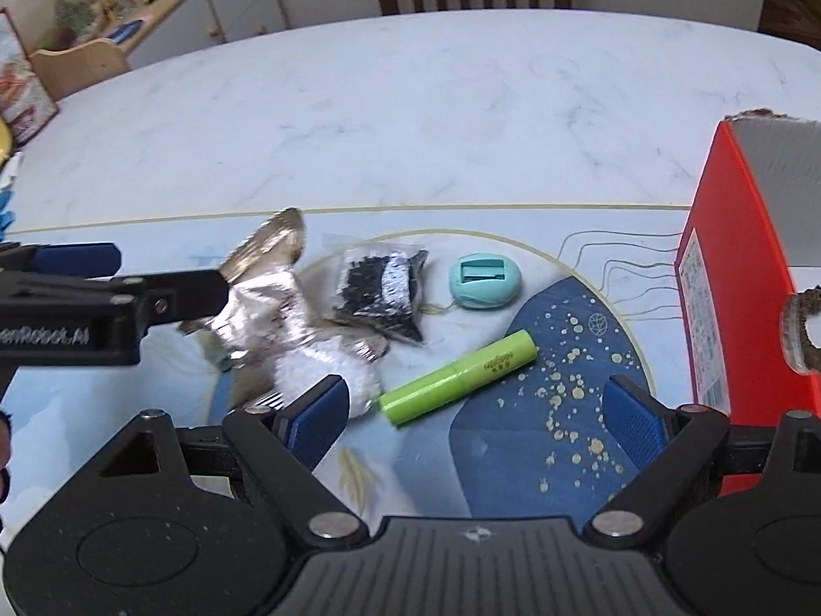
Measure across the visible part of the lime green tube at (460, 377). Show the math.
Physical size: about 8.2 cm
Edges: (381, 415), (534, 343)
Size in the image = sqrt((534 - 381)^2 + (415 - 343)^2) = 169 px
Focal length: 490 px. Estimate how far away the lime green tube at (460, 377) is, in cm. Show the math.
Distance = focal length * physical size / size in the image = 490 * 8.2 / 169 = 23.8 cm
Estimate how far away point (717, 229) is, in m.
0.196
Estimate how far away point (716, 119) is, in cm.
34.6
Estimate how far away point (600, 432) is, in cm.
21.8
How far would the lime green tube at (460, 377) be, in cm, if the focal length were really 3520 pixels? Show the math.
Distance = focal length * physical size / size in the image = 3520 * 8.2 / 169 = 170.8 cm
